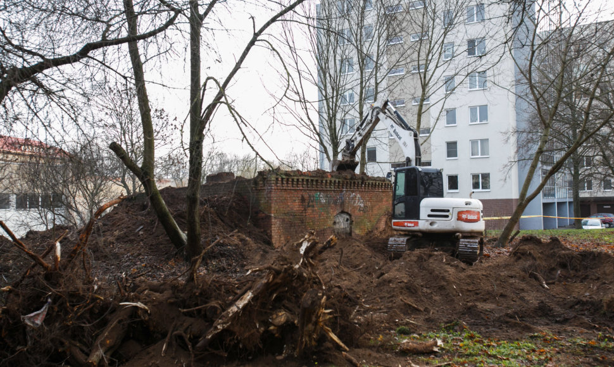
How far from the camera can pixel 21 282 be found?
463cm

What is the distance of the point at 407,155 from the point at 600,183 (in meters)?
22.4

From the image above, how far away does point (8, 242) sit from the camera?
5285mm

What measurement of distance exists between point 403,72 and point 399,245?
894 inches

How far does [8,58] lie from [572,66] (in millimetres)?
20688

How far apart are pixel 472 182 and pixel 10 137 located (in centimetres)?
3126

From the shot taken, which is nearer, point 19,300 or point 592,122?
point 19,300

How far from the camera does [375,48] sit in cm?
1884

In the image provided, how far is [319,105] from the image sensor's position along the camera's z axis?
1939 centimetres

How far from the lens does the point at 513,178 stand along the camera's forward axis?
3144cm

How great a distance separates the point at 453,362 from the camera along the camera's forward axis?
4.77 m

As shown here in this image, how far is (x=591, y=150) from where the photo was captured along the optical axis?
25281mm

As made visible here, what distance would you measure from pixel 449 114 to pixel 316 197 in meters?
22.7

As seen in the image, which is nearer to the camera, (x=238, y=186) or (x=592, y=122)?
(x=238, y=186)

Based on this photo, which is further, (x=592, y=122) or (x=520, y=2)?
(x=592, y=122)

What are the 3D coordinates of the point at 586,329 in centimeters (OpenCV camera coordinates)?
(385, 202, 599)

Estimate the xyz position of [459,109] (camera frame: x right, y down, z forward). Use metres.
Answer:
(11.38, -5.53, 32.38)

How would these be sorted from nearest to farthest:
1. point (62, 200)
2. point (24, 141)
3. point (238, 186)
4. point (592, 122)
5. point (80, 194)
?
point (24, 141) < point (62, 200) < point (80, 194) < point (238, 186) < point (592, 122)

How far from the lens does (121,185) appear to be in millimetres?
16391

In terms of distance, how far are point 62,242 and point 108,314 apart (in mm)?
3700

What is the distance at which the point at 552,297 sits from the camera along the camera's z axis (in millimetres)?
7855

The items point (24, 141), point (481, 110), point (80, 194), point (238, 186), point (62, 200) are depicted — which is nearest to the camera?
point (24, 141)

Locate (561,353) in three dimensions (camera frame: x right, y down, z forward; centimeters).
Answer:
(295, 197, 505)
